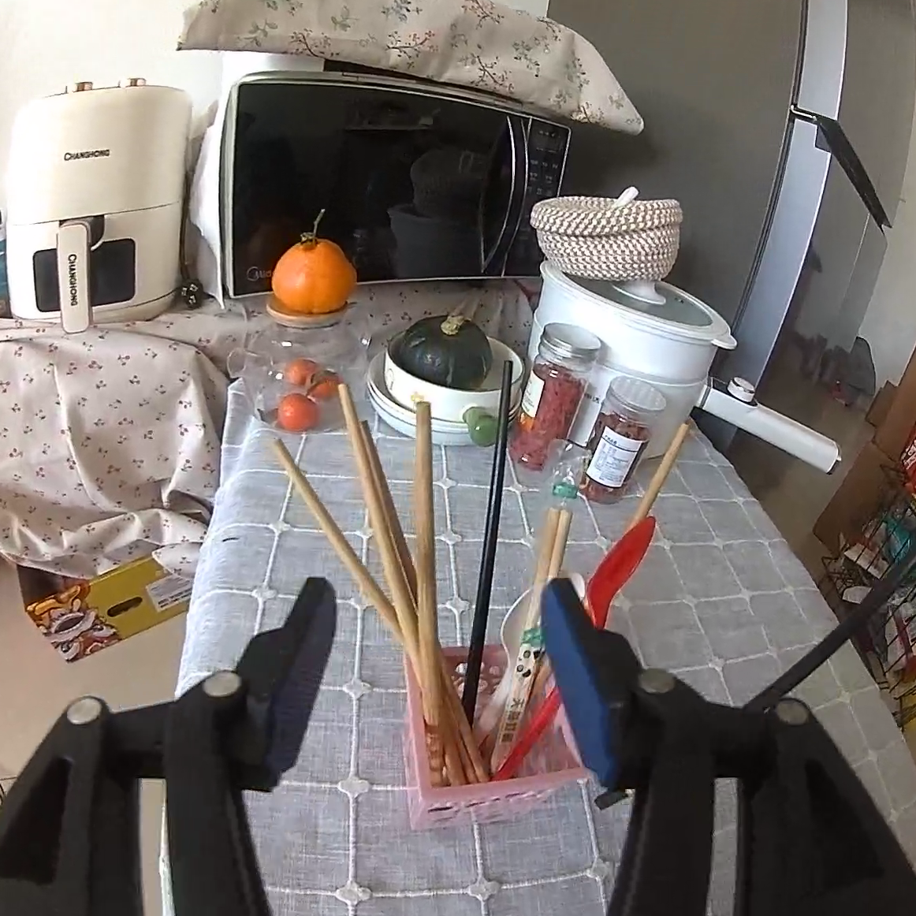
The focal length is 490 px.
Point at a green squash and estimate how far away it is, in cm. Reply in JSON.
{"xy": [442, 351], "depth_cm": 48.1}
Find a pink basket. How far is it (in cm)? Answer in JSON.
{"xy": [468, 806], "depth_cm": 19.4}
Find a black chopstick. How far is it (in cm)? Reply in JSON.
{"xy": [478, 660], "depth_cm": 21.5}
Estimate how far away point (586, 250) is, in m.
0.444
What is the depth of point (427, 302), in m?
0.625
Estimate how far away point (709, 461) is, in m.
0.561
